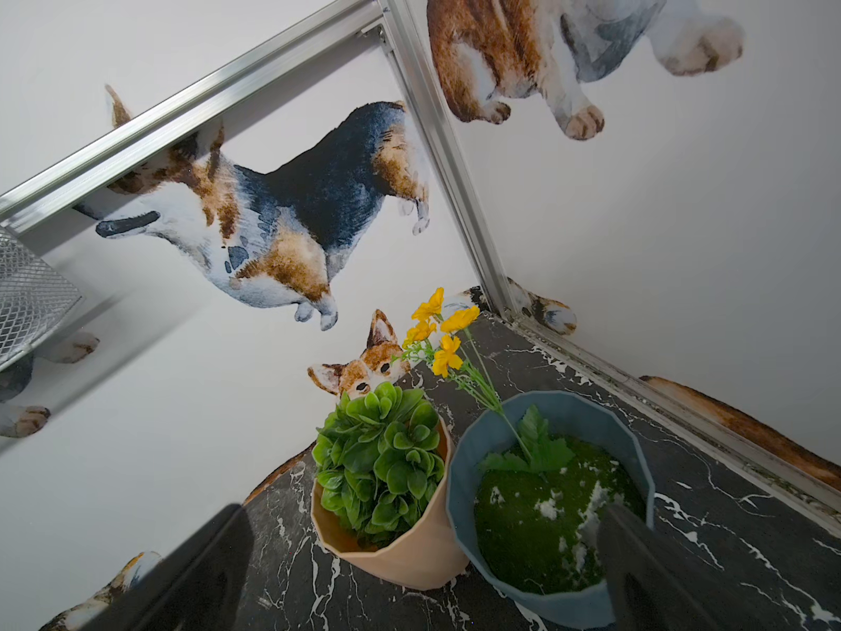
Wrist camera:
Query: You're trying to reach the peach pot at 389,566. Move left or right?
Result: Left
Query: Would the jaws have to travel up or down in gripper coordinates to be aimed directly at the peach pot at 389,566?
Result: Down
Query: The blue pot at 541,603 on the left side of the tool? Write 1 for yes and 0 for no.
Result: 0
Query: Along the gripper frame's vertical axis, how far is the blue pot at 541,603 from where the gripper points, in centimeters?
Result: 13.1 centimeters down
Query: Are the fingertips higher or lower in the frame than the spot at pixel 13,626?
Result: Higher
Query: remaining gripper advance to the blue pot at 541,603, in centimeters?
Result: Approx. 4.8 centimeters
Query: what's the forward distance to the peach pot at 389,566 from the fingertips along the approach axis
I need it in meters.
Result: Approx. 0.100 meters
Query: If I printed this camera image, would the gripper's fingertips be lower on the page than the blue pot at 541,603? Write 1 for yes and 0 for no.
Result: 0
